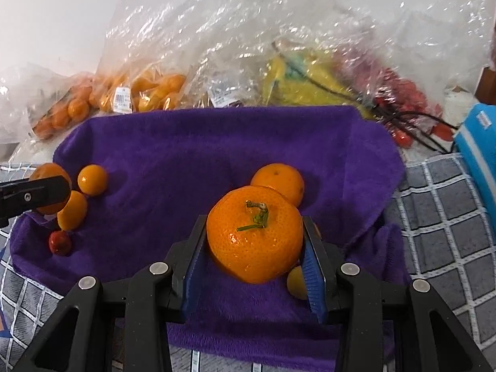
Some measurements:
For a two-finger grasp, how wide is the large stemmed mandarin, in millimetres? Digits only.

40

Of the two, the large stemmed mandarin and the smaller orange, which is closest to the camera?

large stemmed mandarin

distance camera the small red fruit
Use millimetres. Digits only.

167

